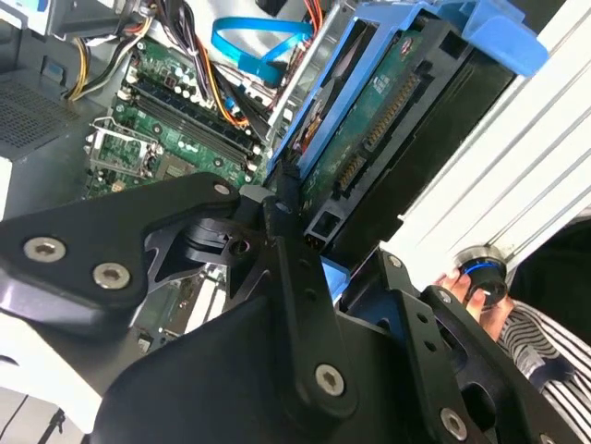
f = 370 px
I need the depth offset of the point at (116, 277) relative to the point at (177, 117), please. approx. -32.0cm
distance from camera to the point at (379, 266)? approx. 11.7cm
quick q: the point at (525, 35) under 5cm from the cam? no
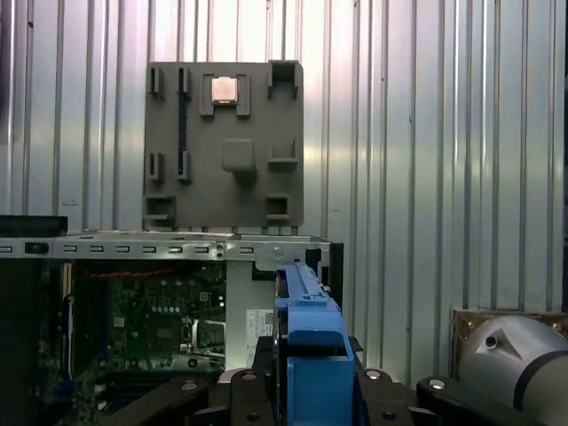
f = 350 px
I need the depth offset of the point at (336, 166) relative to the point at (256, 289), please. approx. 16.6cm
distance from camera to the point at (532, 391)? approx. 37.0cm
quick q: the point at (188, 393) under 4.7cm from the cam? no
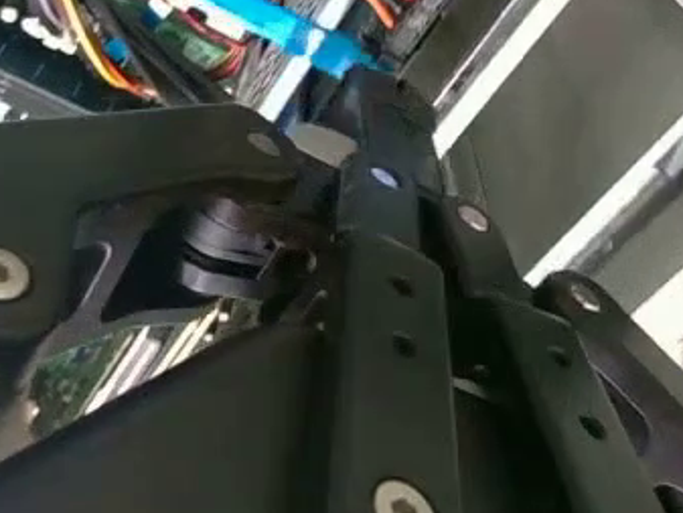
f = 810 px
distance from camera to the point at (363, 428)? approx. 7.1cm
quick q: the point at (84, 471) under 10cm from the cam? yes
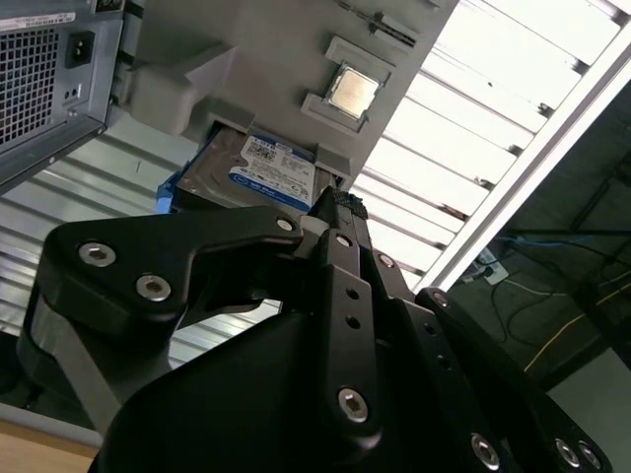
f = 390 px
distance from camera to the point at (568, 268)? approx. 140.4cm
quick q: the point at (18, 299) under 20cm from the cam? no
